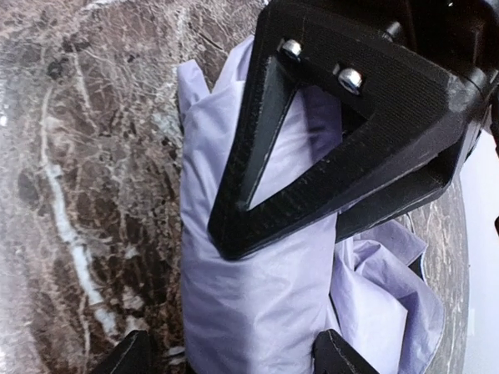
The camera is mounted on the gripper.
### gap between jaw tips and the lavender fabric near column 257, row 310?
Roughly 0.023 m

